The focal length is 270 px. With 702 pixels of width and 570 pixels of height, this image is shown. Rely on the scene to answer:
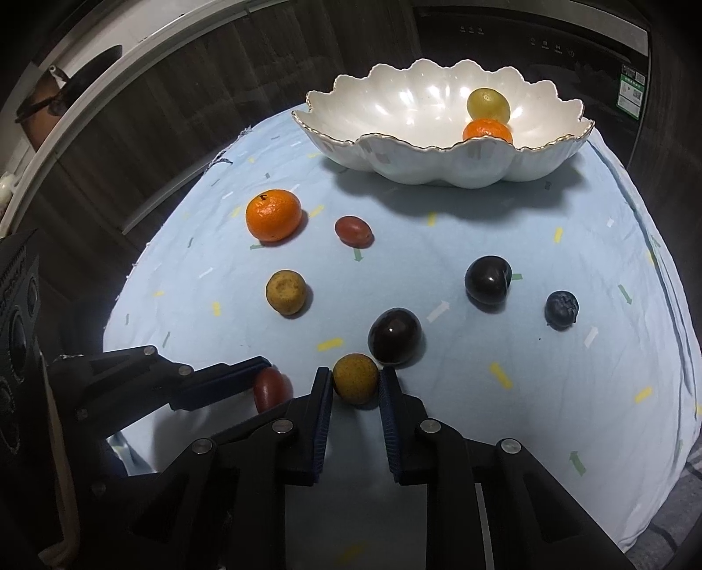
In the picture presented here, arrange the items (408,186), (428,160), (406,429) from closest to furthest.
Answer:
(406,429)
(428,160)
(408,186)

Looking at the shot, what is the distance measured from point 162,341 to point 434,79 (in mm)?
432

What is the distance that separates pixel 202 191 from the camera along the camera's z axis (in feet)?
0.991

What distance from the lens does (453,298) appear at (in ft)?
0.477

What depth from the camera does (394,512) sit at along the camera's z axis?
0.312 feet

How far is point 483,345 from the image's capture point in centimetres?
12.7

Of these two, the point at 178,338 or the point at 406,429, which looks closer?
the point at 406,429

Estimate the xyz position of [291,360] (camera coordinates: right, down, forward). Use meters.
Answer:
(-0.036, 0.033, 0.150)

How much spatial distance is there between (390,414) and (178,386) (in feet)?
0.330

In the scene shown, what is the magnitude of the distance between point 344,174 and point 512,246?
0.164 meters

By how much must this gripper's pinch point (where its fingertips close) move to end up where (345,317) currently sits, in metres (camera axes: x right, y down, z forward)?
(-0.007, -0.028, 0.027)

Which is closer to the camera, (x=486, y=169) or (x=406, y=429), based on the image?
(x=406, y=429)

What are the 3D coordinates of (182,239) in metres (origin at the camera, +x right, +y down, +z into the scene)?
(-0.195, -0.071, 0.255)

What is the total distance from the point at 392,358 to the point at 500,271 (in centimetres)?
7.1

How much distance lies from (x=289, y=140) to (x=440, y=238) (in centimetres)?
27.3

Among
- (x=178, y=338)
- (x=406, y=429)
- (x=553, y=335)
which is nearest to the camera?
(x=406, y=429)

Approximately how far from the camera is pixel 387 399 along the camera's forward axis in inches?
3.72

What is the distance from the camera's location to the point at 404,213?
190 millimetres

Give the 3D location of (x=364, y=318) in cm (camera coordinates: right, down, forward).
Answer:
(0.6, 0.9, 15.3)

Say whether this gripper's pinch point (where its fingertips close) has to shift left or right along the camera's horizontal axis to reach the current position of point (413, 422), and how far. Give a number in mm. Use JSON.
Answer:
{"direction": "right", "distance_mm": 19}

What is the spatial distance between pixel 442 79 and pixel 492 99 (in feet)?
0.377

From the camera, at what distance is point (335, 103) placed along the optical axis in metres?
0.249

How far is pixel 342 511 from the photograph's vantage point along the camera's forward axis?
0.328 ft

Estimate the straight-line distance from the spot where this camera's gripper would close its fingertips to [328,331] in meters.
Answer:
0.035

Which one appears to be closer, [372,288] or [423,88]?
[372,288]

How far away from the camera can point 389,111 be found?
27.6 cm

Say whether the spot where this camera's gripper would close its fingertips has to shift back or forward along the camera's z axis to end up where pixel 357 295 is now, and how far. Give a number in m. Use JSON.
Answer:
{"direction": "forward", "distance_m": 0.033}
